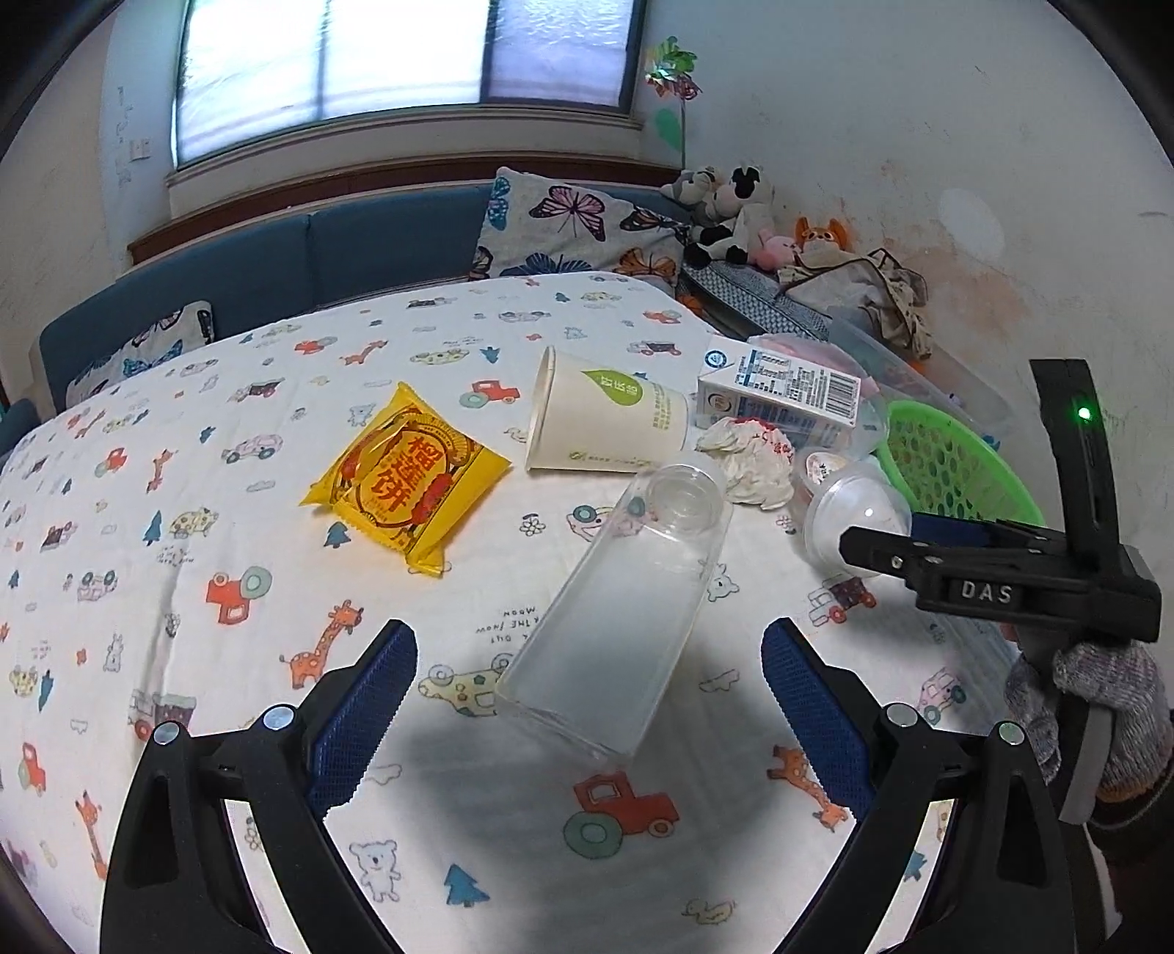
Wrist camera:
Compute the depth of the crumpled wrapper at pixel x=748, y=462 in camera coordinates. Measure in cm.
24.6 cm.
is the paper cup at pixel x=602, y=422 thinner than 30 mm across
Nope.
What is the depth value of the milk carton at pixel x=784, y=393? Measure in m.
0.256 m.
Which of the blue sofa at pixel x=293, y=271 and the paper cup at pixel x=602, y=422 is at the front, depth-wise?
The paper cup.
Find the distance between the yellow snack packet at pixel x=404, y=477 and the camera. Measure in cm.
21.4 cm.
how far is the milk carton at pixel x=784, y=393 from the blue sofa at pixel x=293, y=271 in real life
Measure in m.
1.209 m.
